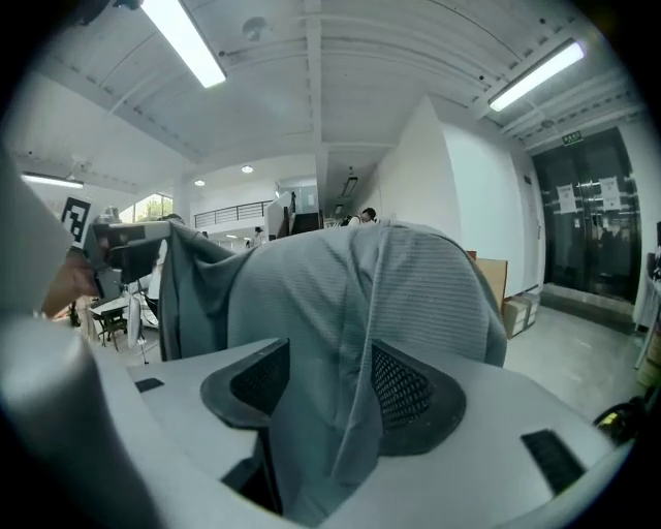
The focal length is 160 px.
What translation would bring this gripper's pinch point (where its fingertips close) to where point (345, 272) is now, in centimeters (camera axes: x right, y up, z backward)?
(2.9, 4.3, -8.6)

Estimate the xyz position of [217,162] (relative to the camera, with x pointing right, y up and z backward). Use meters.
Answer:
(-1.865, 1.708, -2.025)

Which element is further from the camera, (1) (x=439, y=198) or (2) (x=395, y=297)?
(1) (x=439, y=198)

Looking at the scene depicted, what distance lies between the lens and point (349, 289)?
0.618 ft

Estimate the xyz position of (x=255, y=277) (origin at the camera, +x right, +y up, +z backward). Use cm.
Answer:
(-10.9, -2.0, -22.2)

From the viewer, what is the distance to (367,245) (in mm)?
192

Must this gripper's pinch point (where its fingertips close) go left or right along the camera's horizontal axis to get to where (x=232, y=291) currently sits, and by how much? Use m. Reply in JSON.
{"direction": "left", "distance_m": 0.143}

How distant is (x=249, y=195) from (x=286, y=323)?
302.93 inches

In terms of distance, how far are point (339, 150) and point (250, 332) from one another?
323.5 cm

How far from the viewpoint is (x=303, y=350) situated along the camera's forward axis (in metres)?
0.205

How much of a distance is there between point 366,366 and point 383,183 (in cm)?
341.6

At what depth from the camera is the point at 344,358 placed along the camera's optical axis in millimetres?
189

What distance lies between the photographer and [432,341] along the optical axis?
0.128m

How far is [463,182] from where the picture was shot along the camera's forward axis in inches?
46.71

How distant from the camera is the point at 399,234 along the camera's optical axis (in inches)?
6.76

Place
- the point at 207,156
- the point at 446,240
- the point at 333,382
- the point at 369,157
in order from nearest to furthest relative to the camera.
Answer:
1. the point at 446,240
2. the point at 333,382
3. the point at 207,156
4. the point at 369,157

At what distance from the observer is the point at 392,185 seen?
252.0 cm

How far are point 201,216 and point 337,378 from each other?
9342 mm

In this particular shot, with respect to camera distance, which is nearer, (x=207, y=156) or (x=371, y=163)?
(x=207, y=156)

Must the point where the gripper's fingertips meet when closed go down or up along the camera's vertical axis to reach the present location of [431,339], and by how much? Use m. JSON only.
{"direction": "down", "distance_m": 0.021}

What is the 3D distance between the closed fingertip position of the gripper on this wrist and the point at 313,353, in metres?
0.123

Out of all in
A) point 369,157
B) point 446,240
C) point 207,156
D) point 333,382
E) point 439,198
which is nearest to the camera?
point 446,240

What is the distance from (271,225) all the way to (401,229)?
184.95 inches

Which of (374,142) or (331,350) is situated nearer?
(331,350)

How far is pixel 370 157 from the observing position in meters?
2.796

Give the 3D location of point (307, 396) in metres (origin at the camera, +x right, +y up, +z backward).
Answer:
(-0.031, -0.199, -0.192)

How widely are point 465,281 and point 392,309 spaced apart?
0.259 ft
